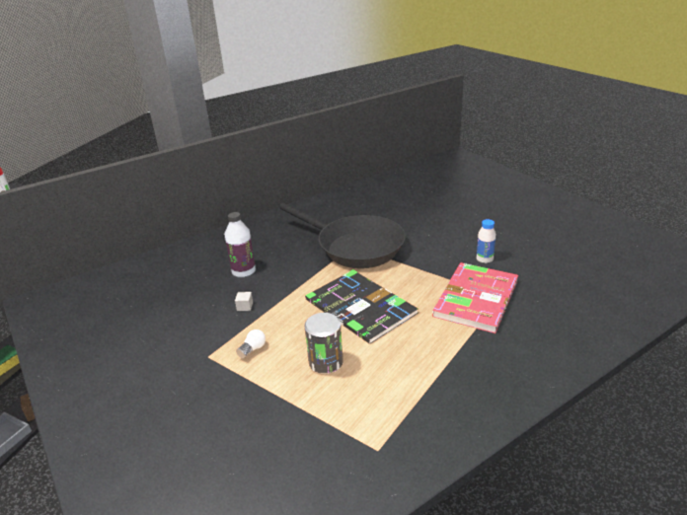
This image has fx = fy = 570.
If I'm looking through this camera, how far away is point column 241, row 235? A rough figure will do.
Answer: 145 centimetres.
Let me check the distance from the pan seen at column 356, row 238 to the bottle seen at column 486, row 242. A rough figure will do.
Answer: 37 centimetres.
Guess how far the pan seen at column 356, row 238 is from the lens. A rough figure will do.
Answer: 164 centimetres.
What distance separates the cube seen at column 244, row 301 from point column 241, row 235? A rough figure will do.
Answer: 18 centimetres.
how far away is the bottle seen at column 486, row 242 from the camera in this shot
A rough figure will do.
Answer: 147 centimetres.
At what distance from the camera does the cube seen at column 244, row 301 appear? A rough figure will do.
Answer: 137 centimetres.
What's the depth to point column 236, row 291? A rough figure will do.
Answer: 145 centimetres.
